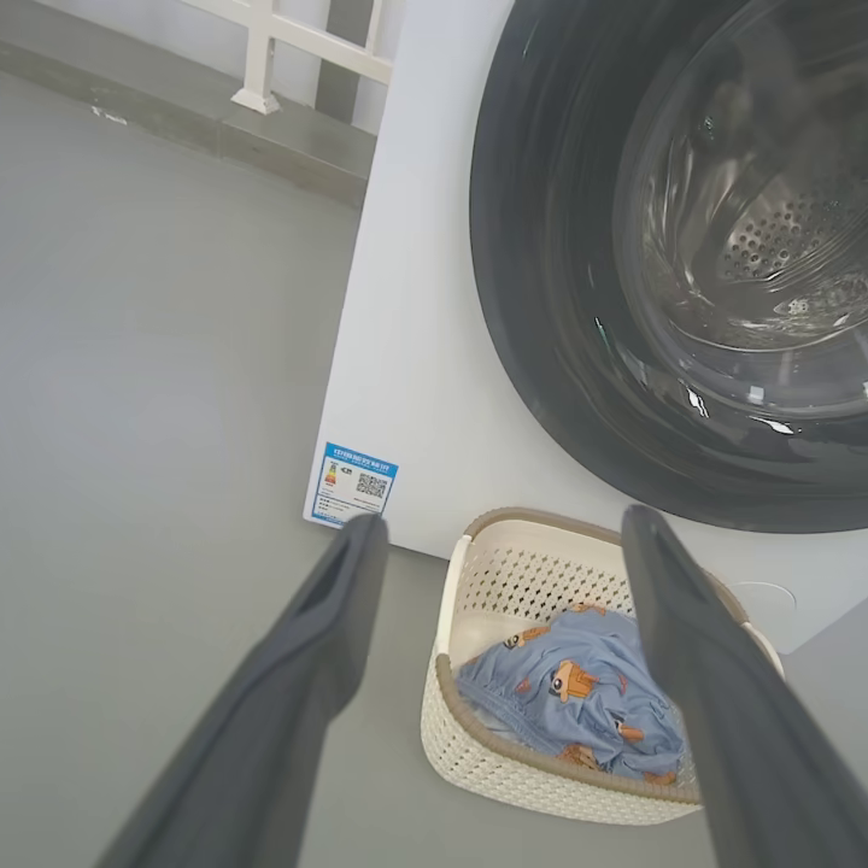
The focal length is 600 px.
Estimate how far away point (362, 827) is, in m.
0.420
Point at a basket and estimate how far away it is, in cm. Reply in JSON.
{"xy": [535, 564], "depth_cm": 56.3}
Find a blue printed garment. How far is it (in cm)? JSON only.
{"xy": [562, 682], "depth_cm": 46.7}
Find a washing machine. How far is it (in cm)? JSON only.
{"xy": [797, 248], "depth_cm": 43.5}
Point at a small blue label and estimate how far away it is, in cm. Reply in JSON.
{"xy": [353, 492], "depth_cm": 52.7}
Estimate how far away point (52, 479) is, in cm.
51.3
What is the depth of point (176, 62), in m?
1.020
